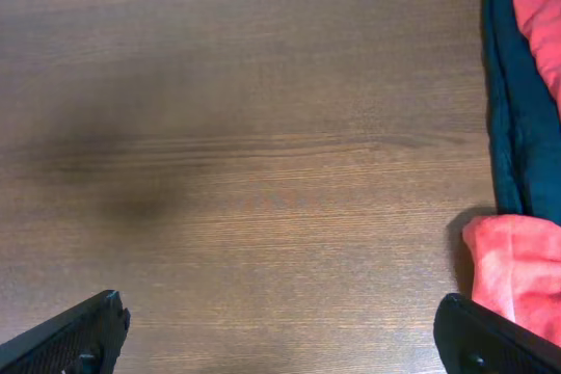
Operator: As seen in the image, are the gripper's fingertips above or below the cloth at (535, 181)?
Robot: below
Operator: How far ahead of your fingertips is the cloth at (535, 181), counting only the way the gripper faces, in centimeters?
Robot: 22 cm
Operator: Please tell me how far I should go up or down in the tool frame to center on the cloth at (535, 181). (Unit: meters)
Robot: 0.06 m down
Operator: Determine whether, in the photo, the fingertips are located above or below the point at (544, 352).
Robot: above
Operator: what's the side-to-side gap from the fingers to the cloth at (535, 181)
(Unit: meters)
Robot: 0.24 m right
